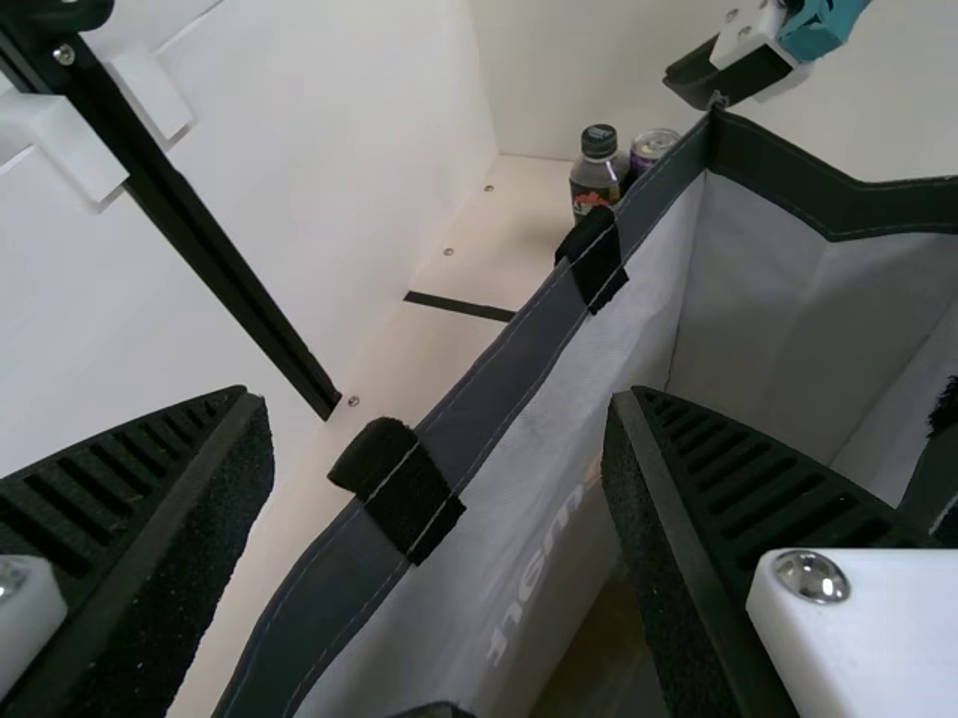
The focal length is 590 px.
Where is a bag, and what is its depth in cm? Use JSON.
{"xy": [759, 284], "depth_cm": 29.2}
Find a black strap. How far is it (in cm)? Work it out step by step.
Pixel: (391, 471)
Edge pixels: (371, 517), (430, 460)
Apparent size = √((430 - 371)² + (517 - 460)²) = 82 px
Real size ≈ 2.5 cm
Distance = focal length × real size / apparent size = 590 × 2.5 / 82 = 18.0 cm
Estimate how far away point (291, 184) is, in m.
0.561
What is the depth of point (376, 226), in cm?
69.7
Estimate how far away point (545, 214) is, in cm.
82.4
